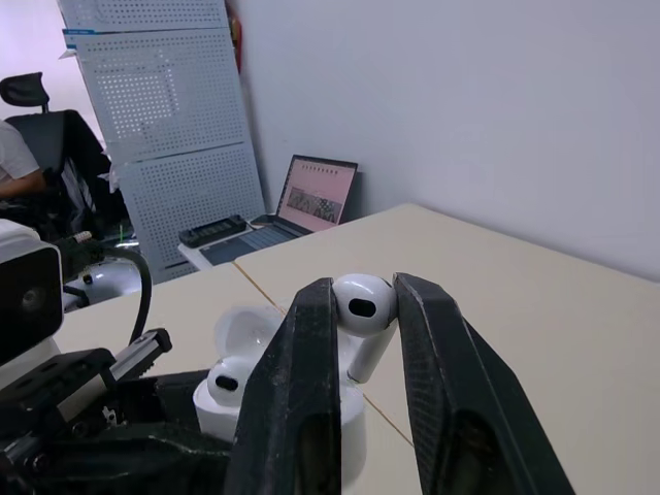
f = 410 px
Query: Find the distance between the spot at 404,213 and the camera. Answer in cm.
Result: Approx. 80.2 centimetres
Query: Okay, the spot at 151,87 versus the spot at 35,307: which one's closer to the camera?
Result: The spot at 35,307
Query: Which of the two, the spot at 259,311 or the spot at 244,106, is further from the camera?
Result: The spot at 244,106
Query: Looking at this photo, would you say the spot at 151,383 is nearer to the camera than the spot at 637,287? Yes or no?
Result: Yes
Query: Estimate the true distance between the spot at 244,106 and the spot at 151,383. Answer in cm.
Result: Approx. 134.3 centimetres
